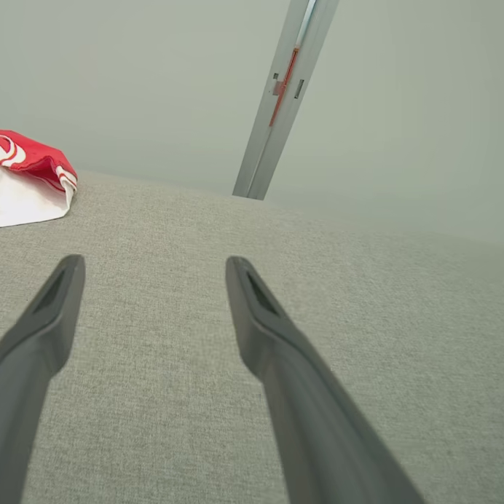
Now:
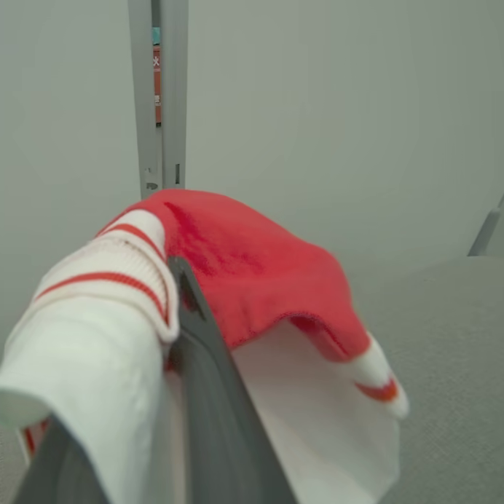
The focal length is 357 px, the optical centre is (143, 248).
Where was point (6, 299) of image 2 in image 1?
[113, 141]
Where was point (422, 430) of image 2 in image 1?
[414, 257]
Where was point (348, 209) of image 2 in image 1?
[426, 171]
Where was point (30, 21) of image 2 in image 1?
out of view
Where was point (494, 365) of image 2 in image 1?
out of view
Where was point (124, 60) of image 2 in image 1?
out of view
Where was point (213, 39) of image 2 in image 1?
out of view
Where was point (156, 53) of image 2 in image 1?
out of view
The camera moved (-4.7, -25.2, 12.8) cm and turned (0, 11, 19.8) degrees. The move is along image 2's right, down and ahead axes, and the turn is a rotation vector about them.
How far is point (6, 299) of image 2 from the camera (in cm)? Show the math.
Same point in image 1: (113, 141)
Lens distortion: small
With the camera's turn undone = (113, 141) rotated by (0, -11, -19.8) degrees = (7, 165)
Disparity in y = 165 − 299 = -134 px
Pixels from centre = 165 − 248 = -83 px
Depth = (focal length × move down − pixels from centre × move ahead) / disparity = (357 × (-25.2) − (-83) × 12.8) / (-134) = (-8996.4 − (-1062.4)) / (-134) = -7934 / (-134) = 59.2 cm
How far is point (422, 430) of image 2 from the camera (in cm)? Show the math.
Same point in image 1: (414, 257)
Lens distortion: too large to triangulate
Depth ≈ 32.3 cm
